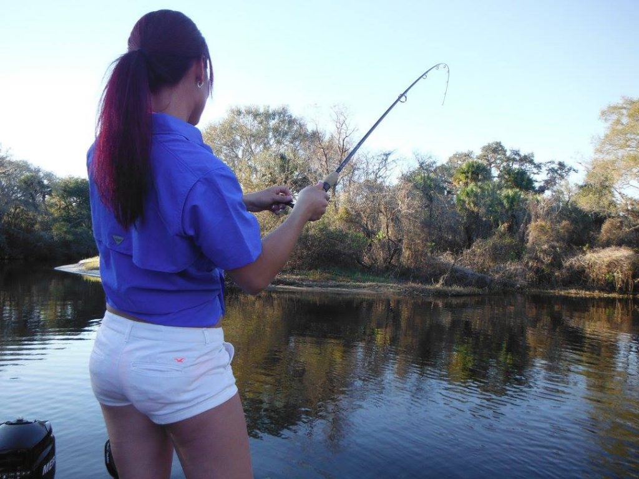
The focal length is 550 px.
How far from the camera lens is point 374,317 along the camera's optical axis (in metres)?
14.9

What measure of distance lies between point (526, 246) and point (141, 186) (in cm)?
2627

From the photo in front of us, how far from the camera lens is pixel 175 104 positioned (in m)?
1.42

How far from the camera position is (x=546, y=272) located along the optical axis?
81.3 feet

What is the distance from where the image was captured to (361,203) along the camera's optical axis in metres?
25.8

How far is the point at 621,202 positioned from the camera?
26531 mm

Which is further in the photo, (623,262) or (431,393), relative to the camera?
(623,262)

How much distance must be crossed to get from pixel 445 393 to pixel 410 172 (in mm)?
23357

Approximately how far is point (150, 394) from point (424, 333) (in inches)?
459

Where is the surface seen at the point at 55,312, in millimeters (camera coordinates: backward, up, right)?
(-13562, -1811, -6511)

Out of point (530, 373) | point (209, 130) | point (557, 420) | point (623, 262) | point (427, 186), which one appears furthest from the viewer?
point (209, 130)

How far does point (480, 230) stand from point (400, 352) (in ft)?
61.9

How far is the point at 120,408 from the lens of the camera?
1.40 metres

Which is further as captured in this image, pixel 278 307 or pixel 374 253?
pixel 374 253

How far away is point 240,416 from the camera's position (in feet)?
4.43

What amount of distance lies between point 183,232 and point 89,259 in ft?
113

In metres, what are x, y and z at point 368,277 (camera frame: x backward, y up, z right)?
(-24.09, -1.68, 2.15)

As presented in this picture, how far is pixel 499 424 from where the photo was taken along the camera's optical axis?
651 centimetres

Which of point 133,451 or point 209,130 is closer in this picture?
point 133,451

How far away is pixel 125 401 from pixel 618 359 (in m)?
11.3

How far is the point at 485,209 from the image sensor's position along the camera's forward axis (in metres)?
27.8

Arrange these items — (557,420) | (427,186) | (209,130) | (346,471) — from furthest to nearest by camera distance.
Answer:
1. (209,130)
2. (427,186)
3. (557,420)
4. (346,471)

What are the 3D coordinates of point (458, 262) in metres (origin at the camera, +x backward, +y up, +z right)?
(-23.69, -0.98, 6.02)
